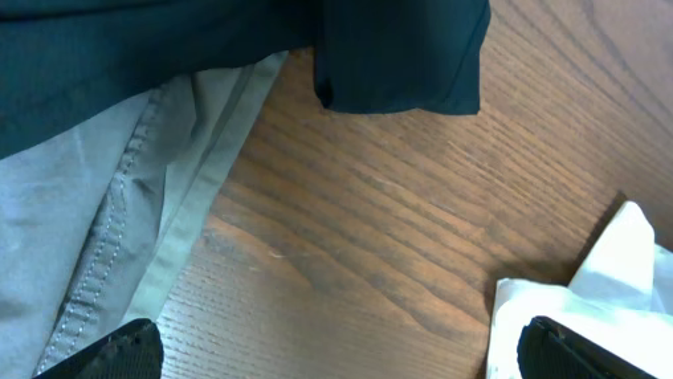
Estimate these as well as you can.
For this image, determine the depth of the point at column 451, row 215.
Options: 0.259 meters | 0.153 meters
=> 0.259 meters
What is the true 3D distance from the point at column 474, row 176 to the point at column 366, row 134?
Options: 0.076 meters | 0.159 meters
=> 0.076 meters
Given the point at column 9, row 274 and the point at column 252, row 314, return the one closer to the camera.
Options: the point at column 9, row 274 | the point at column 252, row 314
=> the point at column 9, row 274
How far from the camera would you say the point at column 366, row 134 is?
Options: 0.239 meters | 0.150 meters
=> 0.239 meters
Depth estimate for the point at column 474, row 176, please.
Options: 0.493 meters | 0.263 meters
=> 0.263 meters
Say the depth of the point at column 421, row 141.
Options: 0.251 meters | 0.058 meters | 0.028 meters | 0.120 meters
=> 0.251 meters
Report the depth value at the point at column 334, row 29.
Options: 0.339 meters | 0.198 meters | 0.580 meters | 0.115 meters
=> 0.198 meters
